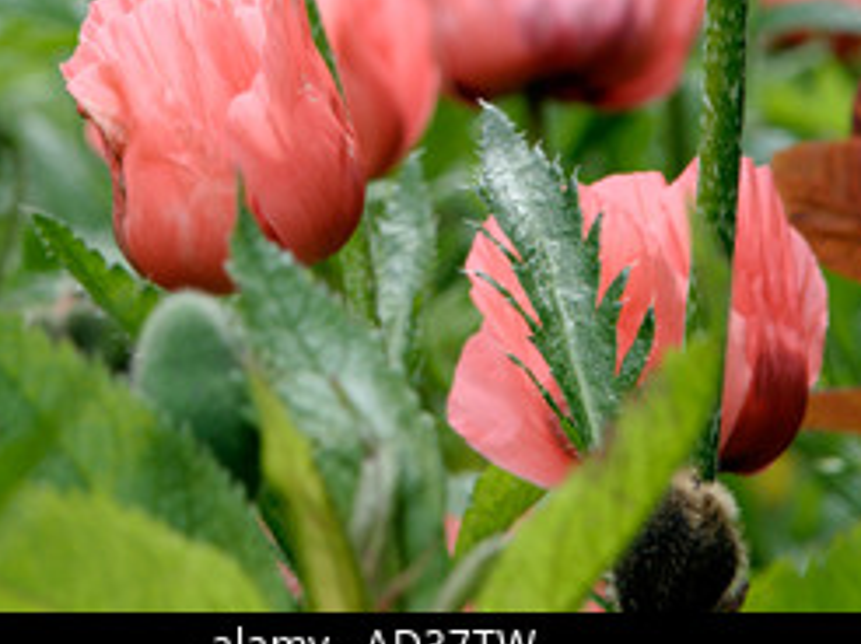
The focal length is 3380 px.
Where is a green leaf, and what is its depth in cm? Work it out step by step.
Location: (348, 414)
Edges: (243, 211), (435, 582)
Size in the image = sqrt((435 - 243)^2 + (582 - 211)^2) = 418 px
Real size ≈ 5.5 cm
Distance = focal length * real size / size in the image = 3380 * 5.5 / 418 = 44.5 cm
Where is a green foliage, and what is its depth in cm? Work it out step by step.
Location: (558, 281)
Edges: (495, 110), (607, 432)
Size in the image = sqrt((607 - 495)^2 + (432 - 110)^2) = 341 px
Real size ≈ 4.8 cm
Distance = focal length * real size / size in the image = 3380 * 4.8 / 341 = 47.6 cm
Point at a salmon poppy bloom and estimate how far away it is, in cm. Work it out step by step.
Location: (663, 288)
Edges: (453, 383), (820, 278)
Size in the image = sqrt((820 - 453)^2 + (383 - 278)^2) = 382 px
Real size ≈ 5.7 cm
Distance = focal length * real size / size in the image = 3380 * 5.7 / 382 = 50.4 cm
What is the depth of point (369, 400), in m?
0.443
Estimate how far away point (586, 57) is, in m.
0.714
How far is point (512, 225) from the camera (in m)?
0.483
